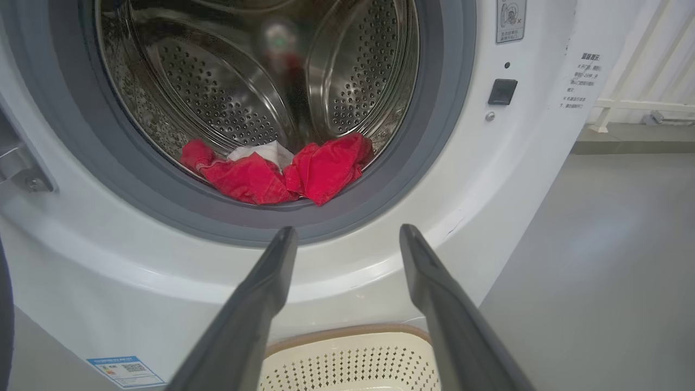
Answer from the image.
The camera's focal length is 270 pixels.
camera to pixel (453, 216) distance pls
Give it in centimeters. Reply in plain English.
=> From where the picture was taken, pixel (453, 216) is about 30.6 centimeters away.
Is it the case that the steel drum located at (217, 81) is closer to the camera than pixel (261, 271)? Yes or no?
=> no
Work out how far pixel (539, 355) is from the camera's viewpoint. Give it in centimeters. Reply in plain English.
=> The depth of pixel (539, 355) is 51.4 centimeters.
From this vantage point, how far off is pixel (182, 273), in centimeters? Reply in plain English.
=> From where the picture was taken, pixel (182, 273) is about 29.5 centimeters away.
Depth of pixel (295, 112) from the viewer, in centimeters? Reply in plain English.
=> The camera sees pixel (295, 112) at a depth of 54.0 centimeters.
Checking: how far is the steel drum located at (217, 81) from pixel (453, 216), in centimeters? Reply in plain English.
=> The steel drum located at (217, 81) and pixel (453, 216) sit about 49.4 centimeters from each other.
